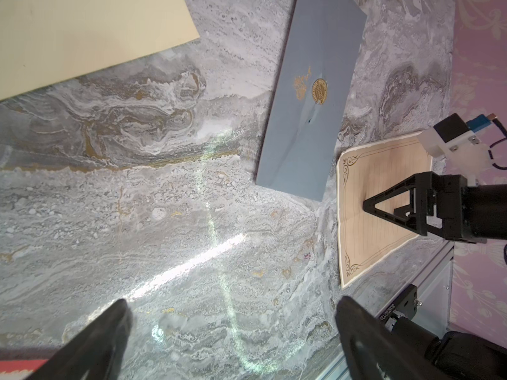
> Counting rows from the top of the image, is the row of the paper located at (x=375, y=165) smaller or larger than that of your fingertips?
smaller
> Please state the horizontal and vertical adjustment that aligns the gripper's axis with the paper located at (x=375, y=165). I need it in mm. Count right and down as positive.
209, 28
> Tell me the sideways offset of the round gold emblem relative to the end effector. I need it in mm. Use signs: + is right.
96
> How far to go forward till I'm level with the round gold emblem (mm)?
198
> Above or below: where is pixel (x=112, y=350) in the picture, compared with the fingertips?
below
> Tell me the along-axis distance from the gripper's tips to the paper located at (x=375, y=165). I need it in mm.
233
